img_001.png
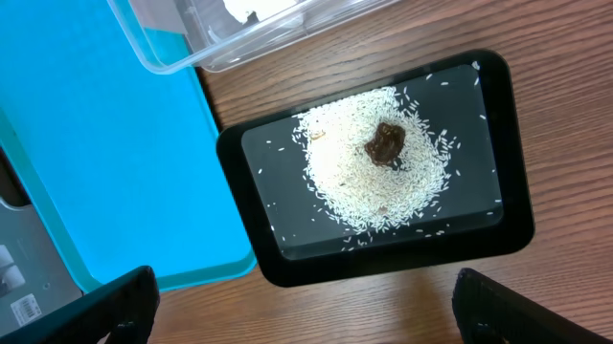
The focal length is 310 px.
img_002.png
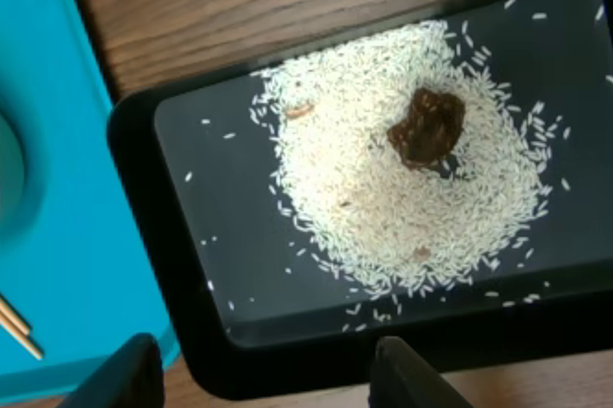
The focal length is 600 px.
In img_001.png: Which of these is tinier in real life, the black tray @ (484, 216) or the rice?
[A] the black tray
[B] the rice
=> B
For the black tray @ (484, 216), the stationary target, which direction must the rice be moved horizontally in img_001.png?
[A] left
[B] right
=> B
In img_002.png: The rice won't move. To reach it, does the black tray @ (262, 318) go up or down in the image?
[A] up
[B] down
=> A
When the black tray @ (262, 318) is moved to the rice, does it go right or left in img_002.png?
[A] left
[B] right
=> B
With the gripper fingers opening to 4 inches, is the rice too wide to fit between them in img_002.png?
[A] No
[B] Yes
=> B
